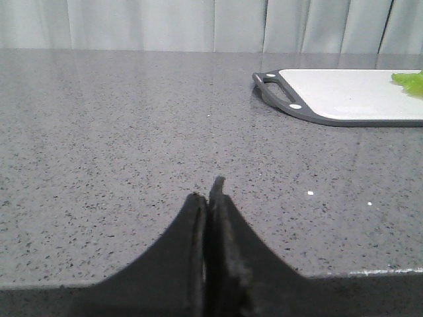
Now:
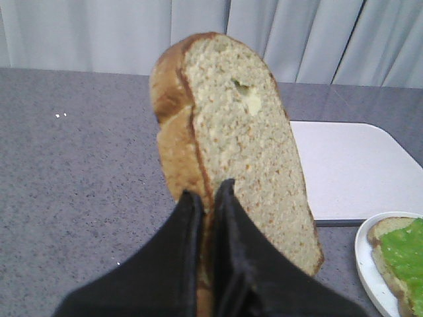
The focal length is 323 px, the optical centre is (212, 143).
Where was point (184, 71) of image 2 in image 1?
out of view
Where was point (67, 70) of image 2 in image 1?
[121, 52]
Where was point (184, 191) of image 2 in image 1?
on the gripper
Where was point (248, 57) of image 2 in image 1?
out of view
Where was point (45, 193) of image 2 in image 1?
[106, 107]
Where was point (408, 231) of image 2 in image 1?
out of view
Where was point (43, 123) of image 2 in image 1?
[102, 75]
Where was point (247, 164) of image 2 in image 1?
out of view
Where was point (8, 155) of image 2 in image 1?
[72, 89]
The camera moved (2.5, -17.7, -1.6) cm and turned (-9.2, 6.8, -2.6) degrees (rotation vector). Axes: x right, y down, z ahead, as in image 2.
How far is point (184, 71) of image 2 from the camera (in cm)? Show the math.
Same point in image 1: out of view, so can't triangulate
Depth by eye ≈ 11.8 cm
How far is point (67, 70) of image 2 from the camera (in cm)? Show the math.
Same point in image 1: (121, 52)
Lens distortion: small
Without the rotation = (121, 52) rotated by (9.2, -6.8, 2.6) degrees = (76, -18)
Parallax in y = -18 - 70 = -88 px
Pixels from centre = -18 - 143 = -161 px
Depth = (focal length × move down - pixels from centre × move ahead) / parallax = (323 × (-17.7) - (-161) × (-1.6)) / (-88) = (-5717.1 - 257.6) / (-88) = -5974.7 / (-88) = 67.9 cm
